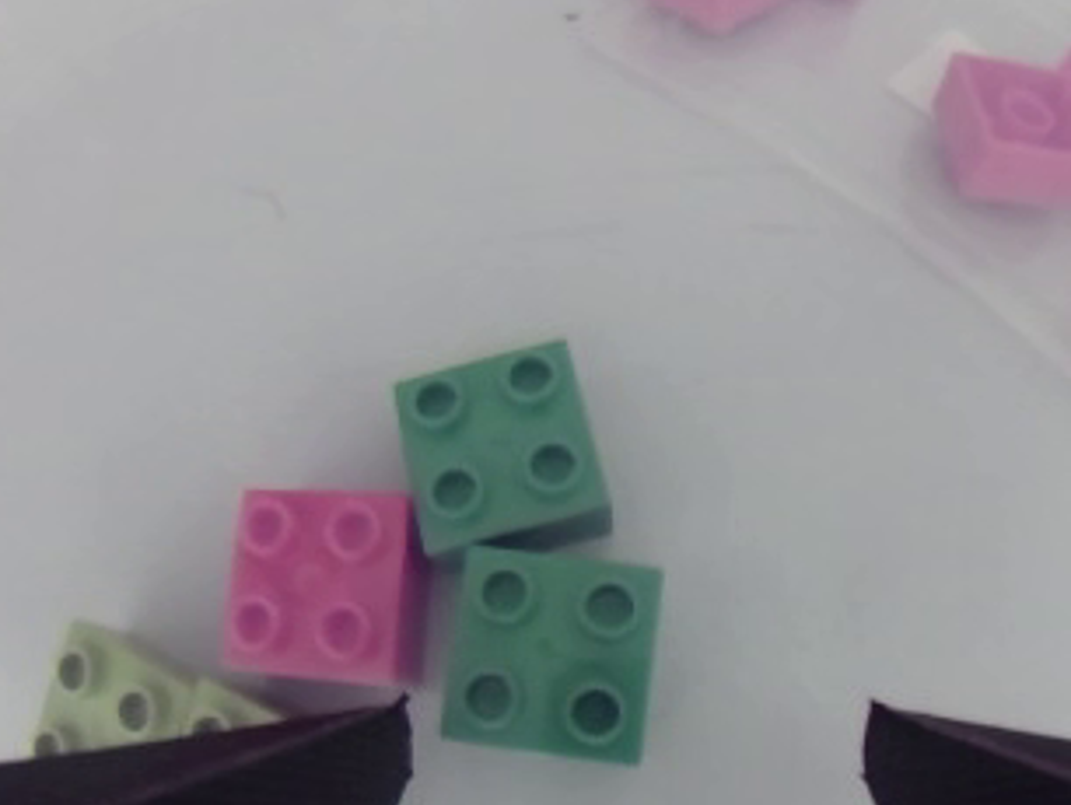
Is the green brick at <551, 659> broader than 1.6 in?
No.
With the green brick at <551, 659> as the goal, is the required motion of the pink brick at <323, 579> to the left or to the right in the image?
right
